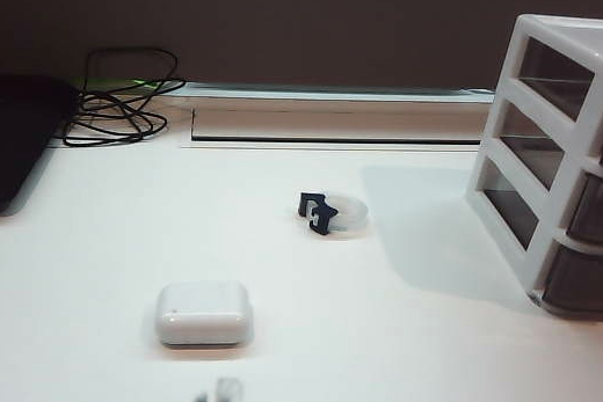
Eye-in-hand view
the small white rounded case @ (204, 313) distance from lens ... 0.305 meters
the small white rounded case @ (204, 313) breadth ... 0.039 meters
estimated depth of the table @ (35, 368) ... 0.285 meters
